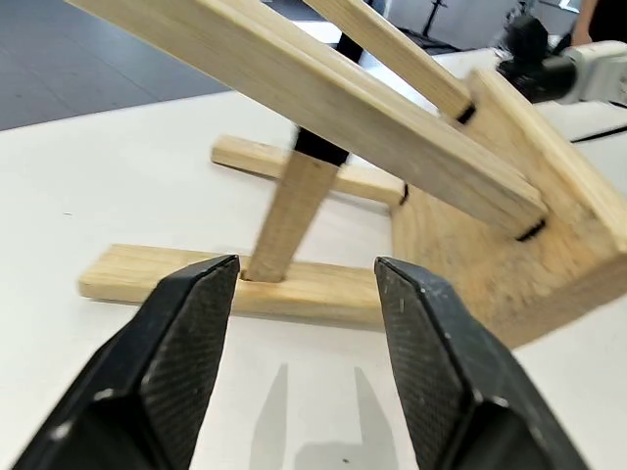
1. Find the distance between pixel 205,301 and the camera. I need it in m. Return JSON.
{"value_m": 0.076}
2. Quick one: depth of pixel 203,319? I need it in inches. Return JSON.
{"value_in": 2.9}
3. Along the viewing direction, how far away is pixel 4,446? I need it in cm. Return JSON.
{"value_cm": 14.8}
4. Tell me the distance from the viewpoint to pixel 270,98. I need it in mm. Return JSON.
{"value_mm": 93}
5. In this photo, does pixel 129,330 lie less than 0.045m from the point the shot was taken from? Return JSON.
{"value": false}
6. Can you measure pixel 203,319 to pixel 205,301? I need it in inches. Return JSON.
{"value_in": 0.2}
